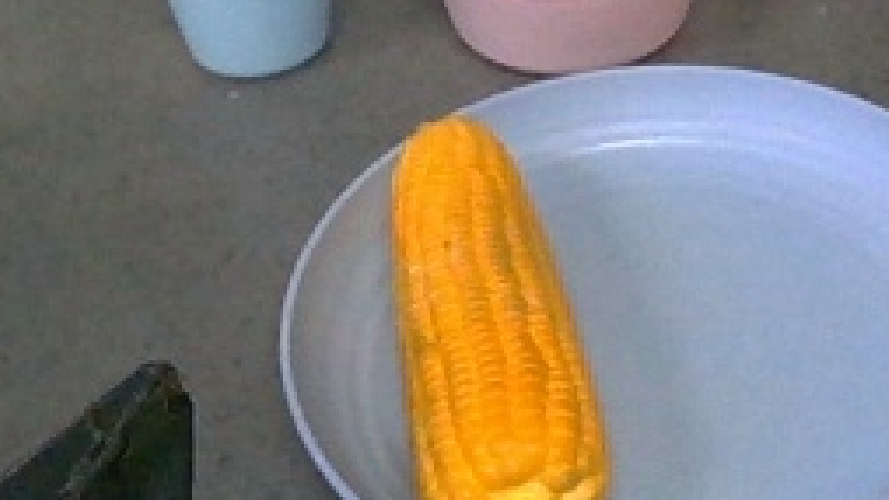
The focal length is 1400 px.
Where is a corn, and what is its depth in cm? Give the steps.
Location: (502, 340)
Edges: (400, 353), (577, 332)
Size in pixels = sqrt((577 - 400)^2 + (353 - 332)^2) = 178 px
Real size: about 4.7 cm
Depth = focal length * real size / size in pixels = 1400 * 4.7 / 178 = 37.0 cm
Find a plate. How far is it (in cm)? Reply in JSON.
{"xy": [824, 347], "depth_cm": 41.1}
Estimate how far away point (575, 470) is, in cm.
33.7
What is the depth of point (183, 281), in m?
0.45
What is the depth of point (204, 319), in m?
0.43
